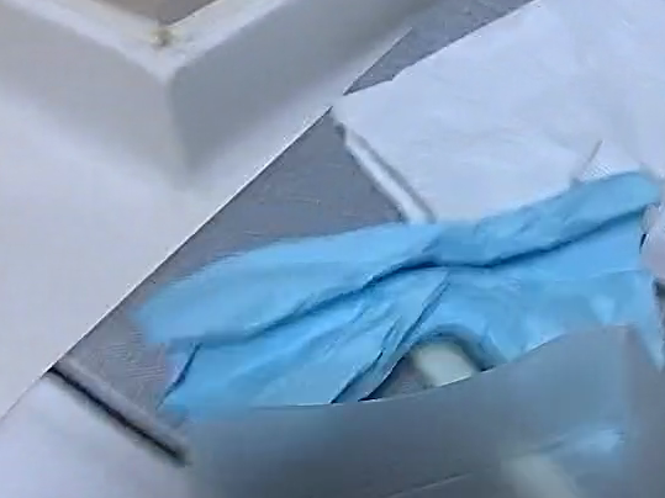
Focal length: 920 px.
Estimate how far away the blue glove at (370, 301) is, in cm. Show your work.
Real size ≈ 13.2 cm
Opposite edges: (141, 330), (643, 267)
Size in pixels = √((643 − 141)² + (330 − 267)²) = 506 px
Depth = focal length × real size ÷ size in pixels = 920 × 13.2 ÷ 506 = 24.0 cm
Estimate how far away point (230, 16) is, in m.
0.28
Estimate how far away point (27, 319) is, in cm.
27.2
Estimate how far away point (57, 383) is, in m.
0.24
